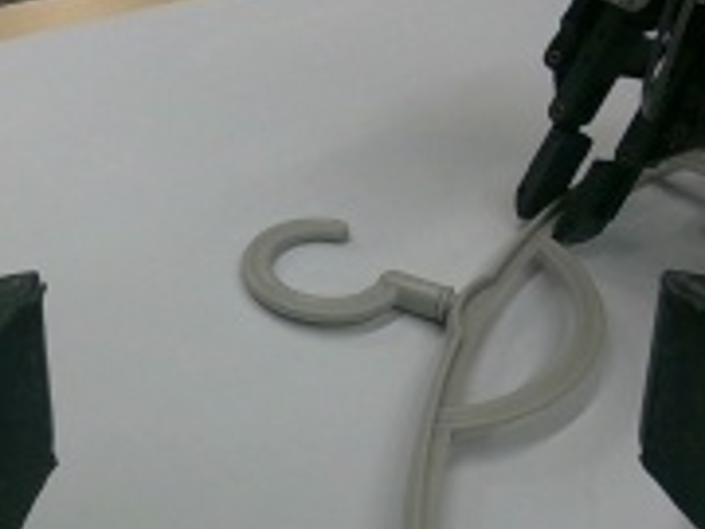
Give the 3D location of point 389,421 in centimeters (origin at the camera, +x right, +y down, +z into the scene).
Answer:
(1.2, 5.1, 28.0)

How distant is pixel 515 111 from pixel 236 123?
15.1 centimetres

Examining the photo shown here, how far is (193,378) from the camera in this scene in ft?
0.929

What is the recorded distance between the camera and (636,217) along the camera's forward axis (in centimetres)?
39.4

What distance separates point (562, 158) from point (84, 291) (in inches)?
7.94

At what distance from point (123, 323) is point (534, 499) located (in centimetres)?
15.0

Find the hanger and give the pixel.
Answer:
[471,382]

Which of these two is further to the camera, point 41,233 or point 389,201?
point 389,201

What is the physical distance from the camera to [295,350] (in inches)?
11.81

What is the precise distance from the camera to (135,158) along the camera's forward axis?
0.385 m

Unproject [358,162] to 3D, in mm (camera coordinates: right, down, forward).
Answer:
(2, -48, 406)

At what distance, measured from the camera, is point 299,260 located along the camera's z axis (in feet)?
1.121

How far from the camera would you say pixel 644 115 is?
0.324 meters

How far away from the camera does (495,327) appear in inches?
12.78

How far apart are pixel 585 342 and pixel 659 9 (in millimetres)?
122

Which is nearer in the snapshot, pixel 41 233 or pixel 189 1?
pixel 41 233

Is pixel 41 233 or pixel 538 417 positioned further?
pixel 41 233

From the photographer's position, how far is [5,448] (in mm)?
84
